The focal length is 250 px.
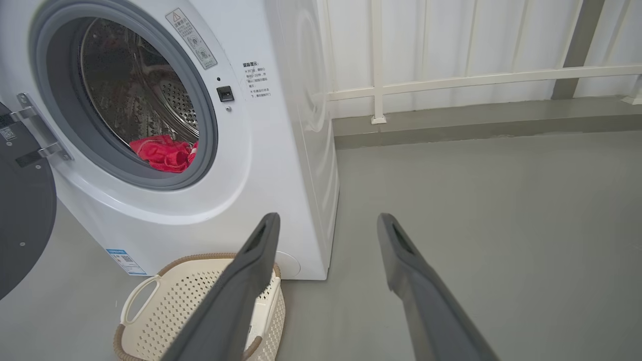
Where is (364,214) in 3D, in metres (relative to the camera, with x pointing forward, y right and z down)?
(0.784, 0.147, 0.115)

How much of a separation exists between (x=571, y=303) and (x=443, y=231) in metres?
0.289

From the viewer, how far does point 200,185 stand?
0.492m

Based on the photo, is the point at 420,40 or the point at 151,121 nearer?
the point at 151,121

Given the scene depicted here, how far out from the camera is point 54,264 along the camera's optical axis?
0.835 meters

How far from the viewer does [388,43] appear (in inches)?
41.79

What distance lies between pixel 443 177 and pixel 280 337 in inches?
28.56

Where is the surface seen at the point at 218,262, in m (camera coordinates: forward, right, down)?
(0.558, -0.230, 0.194)

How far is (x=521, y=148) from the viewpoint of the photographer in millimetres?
917

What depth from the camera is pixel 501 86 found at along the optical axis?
109.8 cm

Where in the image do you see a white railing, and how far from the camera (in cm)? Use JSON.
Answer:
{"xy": [452, 80], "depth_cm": 107.7}

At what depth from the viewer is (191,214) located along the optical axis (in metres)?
0.536

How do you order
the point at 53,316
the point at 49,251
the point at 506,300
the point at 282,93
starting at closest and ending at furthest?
the point at 282,93 < the point at 506,300 < the point at 53,316 < the point at 49,251

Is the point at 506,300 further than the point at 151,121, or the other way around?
the point at 151,121

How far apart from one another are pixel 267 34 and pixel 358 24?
2.923 feet

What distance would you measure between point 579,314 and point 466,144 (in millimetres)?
715

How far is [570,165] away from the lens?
788 mm

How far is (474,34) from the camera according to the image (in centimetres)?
97.6
